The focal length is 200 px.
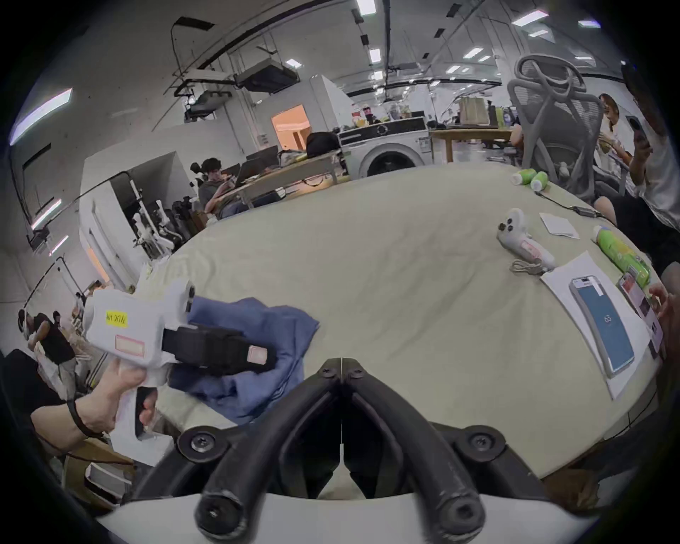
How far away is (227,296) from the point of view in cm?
39.0

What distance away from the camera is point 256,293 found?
369 mm

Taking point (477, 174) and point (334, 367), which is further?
point (477, 174)

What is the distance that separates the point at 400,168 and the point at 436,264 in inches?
47.01

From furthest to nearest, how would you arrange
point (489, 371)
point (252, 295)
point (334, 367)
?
point (252, 295) → point (489, 371) → point (334, 367)

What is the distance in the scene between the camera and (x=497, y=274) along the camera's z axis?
23.3 cm

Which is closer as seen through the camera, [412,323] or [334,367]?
[334,367]

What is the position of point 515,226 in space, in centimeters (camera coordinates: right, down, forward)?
(28.6, -7.5, 24.0)

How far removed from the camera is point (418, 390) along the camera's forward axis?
162mm

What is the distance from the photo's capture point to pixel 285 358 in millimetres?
220

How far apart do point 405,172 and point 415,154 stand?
430 millimetres

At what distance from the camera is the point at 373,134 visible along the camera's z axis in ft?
3.565

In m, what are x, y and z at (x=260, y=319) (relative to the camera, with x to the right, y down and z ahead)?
(-0.102, 0.060, 0.242)

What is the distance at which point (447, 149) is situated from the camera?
1.067 m

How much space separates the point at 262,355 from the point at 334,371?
0.142 meters

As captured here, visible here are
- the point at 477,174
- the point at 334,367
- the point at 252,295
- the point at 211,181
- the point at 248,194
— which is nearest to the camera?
the point at 334,367

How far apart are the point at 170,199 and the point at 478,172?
628.5cm

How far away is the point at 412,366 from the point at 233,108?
23.418 ft

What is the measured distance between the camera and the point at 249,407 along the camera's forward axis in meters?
0.168

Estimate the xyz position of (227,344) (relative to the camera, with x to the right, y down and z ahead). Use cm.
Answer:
(-11.5, 7.4, 17.8)

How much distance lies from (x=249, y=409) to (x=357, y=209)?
1.810ft

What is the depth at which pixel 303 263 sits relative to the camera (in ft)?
1.334
